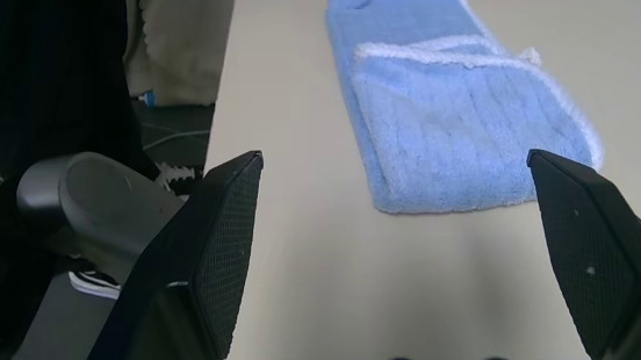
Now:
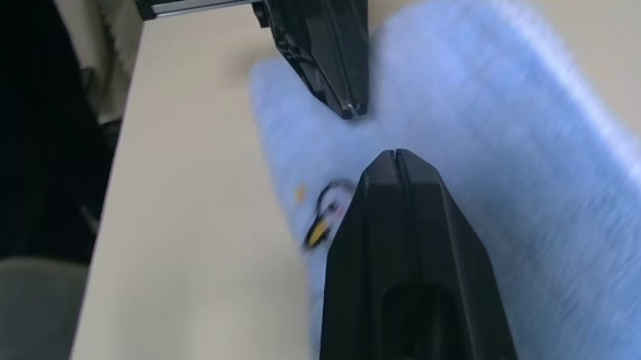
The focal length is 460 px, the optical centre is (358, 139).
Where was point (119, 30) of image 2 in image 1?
[149, 15]
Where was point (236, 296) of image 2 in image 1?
[301, 152]
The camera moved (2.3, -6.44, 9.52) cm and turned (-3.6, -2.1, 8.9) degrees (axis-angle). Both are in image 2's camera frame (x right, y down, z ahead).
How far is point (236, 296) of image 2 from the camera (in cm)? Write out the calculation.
In image 1: (301, 152)
Lens distortion: small
Corrected for the turn = (301, 152) rotated by (3.6, 2.1, -8.9) degrees = (318, 131)
Shift in y = 131 - 296 = -165 px
Pixels from centre = 131 - 139 = -8 px
Depth = (focal length × move down - pixels from centre × move ahead) / shift = (460 × (-6.44) - (-8) × 9.52) / (-165) = (-2962.4 - (-76.16)) / (-165) = -2886.24 / (-165) = 17.5 cm
